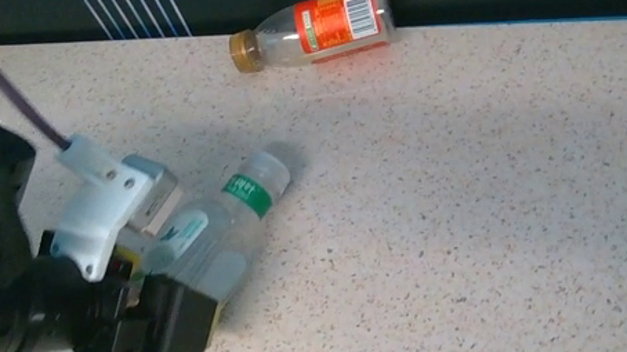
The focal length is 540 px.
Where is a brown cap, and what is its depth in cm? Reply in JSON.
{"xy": [245, 47], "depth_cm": 52.1}
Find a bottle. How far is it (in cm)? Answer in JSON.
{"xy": [345, 21], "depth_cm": 48.9}
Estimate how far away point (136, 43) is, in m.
0.630
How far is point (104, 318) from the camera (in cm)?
29.8
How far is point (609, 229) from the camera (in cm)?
38.6
